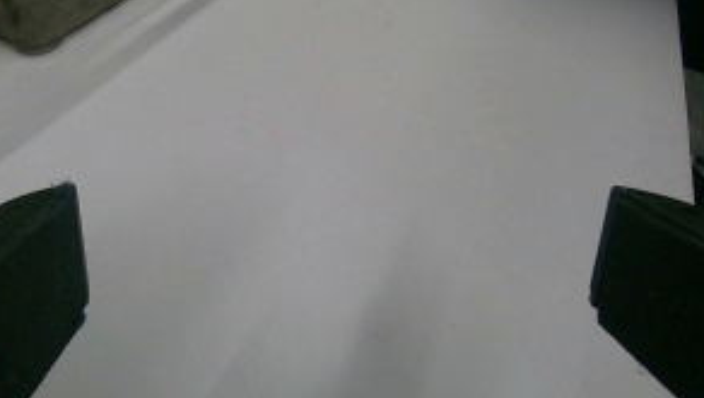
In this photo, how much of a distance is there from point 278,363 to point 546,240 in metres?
0.108

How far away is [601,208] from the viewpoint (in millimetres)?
215

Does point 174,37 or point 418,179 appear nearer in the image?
point 418,179

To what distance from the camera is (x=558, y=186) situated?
8.58 inches

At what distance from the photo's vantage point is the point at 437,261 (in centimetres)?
18.1

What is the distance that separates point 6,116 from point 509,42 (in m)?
0.241

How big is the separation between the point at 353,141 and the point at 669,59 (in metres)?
0.204

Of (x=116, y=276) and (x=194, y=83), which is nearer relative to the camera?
(x=116, y=276)

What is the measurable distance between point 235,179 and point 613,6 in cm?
27.4

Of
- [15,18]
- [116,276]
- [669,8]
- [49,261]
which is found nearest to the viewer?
[49,261]

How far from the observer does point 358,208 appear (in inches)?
7.42

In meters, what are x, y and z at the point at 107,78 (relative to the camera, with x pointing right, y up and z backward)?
(-0.101, 0.050, -0.203)

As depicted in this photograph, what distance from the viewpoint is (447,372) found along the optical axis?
0.515ft

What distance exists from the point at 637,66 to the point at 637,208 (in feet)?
0.815

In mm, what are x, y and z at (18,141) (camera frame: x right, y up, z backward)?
(-120, 21, -174)

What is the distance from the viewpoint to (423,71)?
0.250m

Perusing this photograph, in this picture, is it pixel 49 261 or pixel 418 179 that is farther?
pixel 418 179

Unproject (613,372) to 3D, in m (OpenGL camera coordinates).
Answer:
(0.078, -0.052, -0.170)

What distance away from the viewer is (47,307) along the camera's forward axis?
0.237 ft

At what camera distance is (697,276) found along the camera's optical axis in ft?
0.240

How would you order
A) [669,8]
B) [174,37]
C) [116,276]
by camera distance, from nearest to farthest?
[116,276] → [174,37] → [669,8]

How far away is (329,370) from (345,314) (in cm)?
1.8

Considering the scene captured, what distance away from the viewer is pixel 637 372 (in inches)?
6.76
